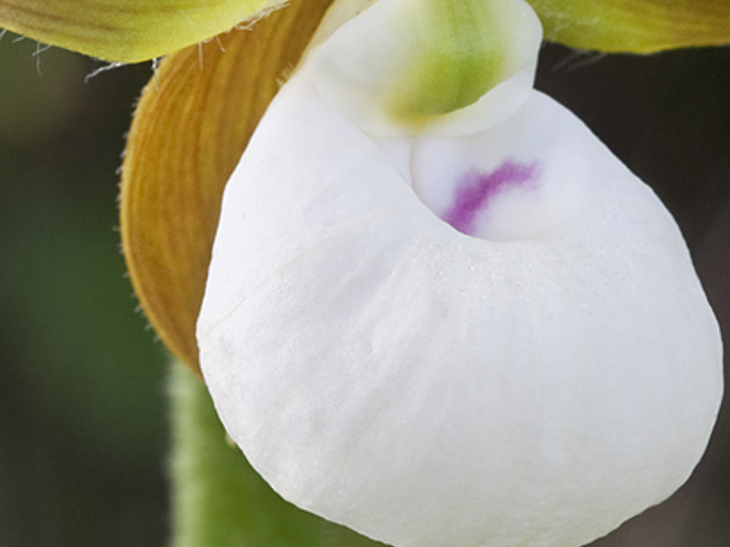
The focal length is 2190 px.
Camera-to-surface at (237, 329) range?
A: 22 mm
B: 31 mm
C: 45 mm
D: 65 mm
D
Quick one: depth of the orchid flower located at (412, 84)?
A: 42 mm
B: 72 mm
B
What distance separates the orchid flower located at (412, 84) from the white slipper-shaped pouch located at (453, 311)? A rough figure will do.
10 mm
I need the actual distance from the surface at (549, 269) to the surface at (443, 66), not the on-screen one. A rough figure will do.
9 mm
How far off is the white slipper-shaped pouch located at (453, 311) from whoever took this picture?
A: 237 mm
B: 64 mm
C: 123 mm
B
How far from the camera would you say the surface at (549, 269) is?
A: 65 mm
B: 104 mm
A
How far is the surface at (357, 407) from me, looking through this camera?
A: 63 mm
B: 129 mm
A
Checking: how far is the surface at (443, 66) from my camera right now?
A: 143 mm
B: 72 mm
B
